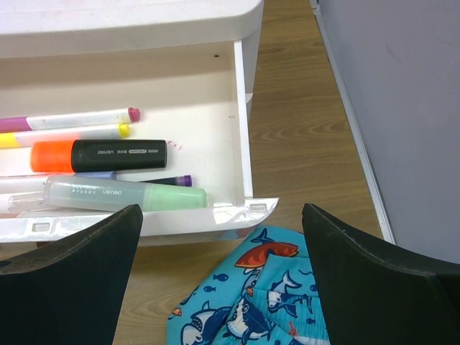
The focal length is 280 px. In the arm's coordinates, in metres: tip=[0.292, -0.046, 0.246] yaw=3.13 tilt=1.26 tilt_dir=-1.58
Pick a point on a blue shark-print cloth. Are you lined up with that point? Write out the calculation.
Blue shark-print cloth: at (259, 298)
Where the gripper would land, going straight down: (221, 217)
Error right in the image ~ 0.041 m
Error up in the image ~ -0.049 m
Image right, in the arm's axes = (cos(yaw), sin(yaw)) = (cos(3.13), sin(3.13)) = (-1.000, 0.012)
Image up, in the arm's axes = (-sin(yaw), cos(yaw)) = (-0.012, -1.000)
Move = error right * image right + error up * image up = 0.041 * (-1.000, 0.012) + (-0.049) * (-0.012, -1.000) = (-0.040, 0.049) m
Target = tip + move = (0.292, -0.046) + (-0.040, 0.049) = (0.252, 0.003) m
Distance to move = sqrt((-0.040)**2 + 0.049**2) = 0.063 m
Lined up (within 0.02 m)? 0.063 >= 0.02, so no
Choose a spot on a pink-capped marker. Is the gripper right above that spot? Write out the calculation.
Pink-capped marker: at (23, 123)
Where the gripper would land, going straight down: (221, 217)
Error right in the image ~ -0.169 m
Error up in the image ~ 0.091 m
Image right, in the arm's axes = (cos(yaw), sin(yaw)) = (cos(3.13), sin(3.13)) = (-1.000, 0.012)
Image up, in the arm's axes = (-sin(yaw), cos(yaw)) = (-0.012, -1.000)
Move = error right * image right + error up * image up = -0.169 * (-1.000, 0.012) + 0.091 * (-0.012, -1.000) = (0.168, -0.093) m
Target = tip + move = (0.292, -0.046) + (0.168, -0.093) = (0.460, -0.139) m
Distance to move = sqrt(0.168**2 + (-0.093)**2) = 0.192 m
Lined up (within 0.02 m)? 0.192 >= 0.02, so no
